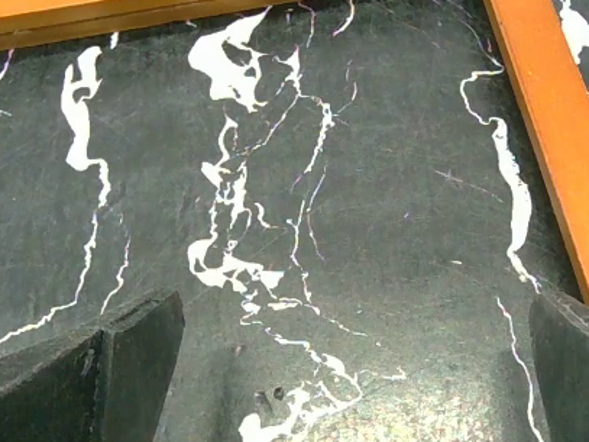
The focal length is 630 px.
point (36, 163) or point (410, 290) farther away: point (36, 163)
point (55, 144) or point (374, 374) farther away: point (55, 144)
point (471, 365) or point (439, 122) farther away: point (439, 122)
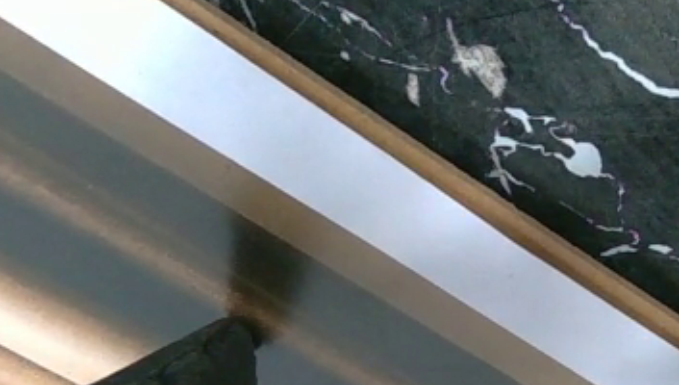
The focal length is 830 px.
point (60, 276) or point (197, 104) farther away: point (60, 276)
point (156, 316) or point (360, 174) farther away: point (156, 316)
